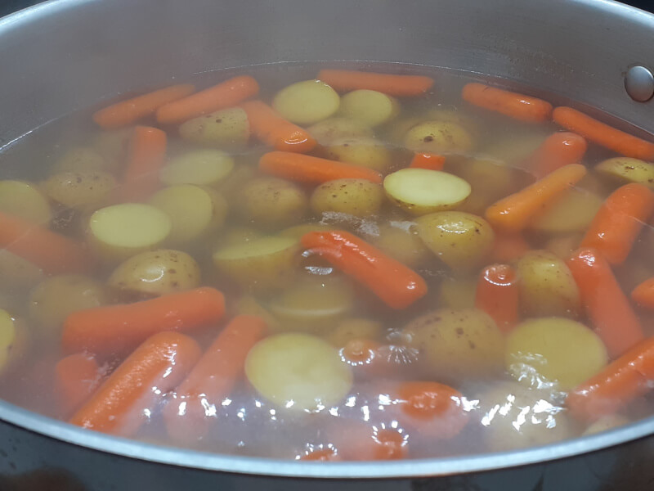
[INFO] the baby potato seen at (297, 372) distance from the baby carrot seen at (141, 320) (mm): 58
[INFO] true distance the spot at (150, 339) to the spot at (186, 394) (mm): 25
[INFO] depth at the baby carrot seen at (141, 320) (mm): 336
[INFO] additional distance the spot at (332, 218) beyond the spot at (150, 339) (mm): 55
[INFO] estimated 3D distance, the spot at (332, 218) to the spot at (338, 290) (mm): 41
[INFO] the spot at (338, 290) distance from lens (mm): 353
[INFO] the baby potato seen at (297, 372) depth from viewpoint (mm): 323
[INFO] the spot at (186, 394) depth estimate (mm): 315
